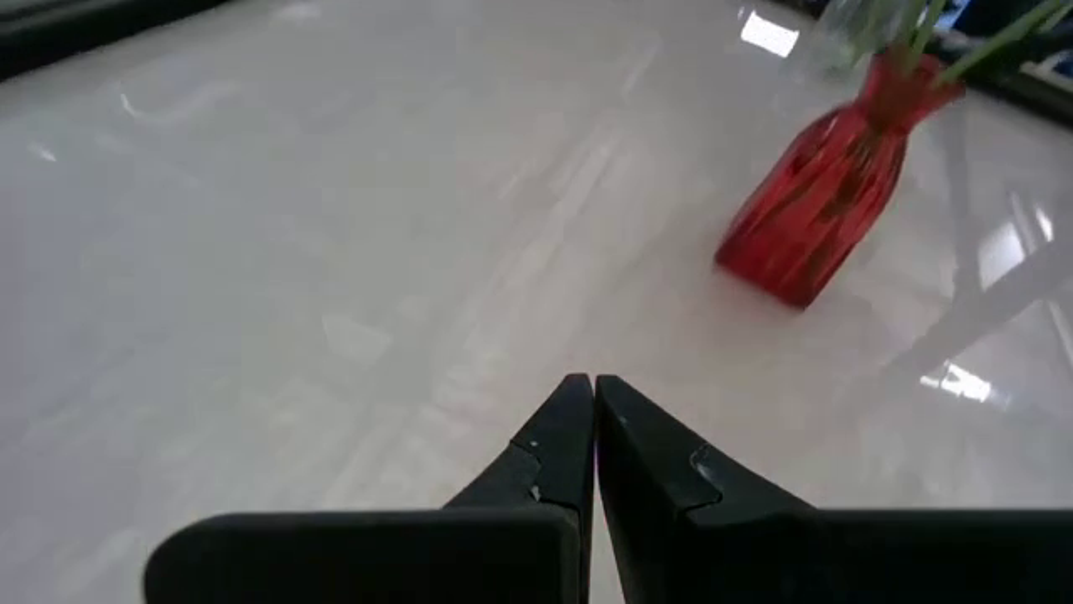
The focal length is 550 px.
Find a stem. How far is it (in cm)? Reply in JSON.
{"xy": [1018, 27], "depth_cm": 20.3}
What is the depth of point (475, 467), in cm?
18.3
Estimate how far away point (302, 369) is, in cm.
19.0
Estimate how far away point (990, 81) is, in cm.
54.1
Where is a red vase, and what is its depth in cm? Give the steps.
Pixel: (813, 207)
Edges: (796, 137), (885, 206)
Span in pixels = sqrt((885 - 796)**2 + (206 - 137)**2) = 113 px
Actual span ~ 4.9 cm
Distance = focal length * actual span / span in pixels = 550 * 4.9 / 113 = 23.8 cm
